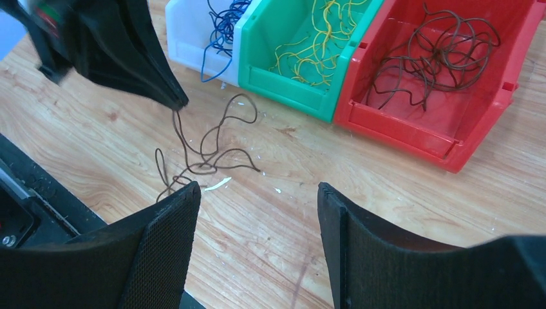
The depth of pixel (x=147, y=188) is 34.1 centimetres.
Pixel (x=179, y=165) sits 34.2 centimetres from the camera.
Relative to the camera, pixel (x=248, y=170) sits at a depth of 31.6 centimetres.
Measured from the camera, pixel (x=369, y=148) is 29.1 centimetres away.
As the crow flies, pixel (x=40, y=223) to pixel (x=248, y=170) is 29.3 centimetres.
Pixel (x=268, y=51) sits 33.2 centimetres from the camera.
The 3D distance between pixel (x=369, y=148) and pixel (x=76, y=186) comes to 37.8 centimetres.
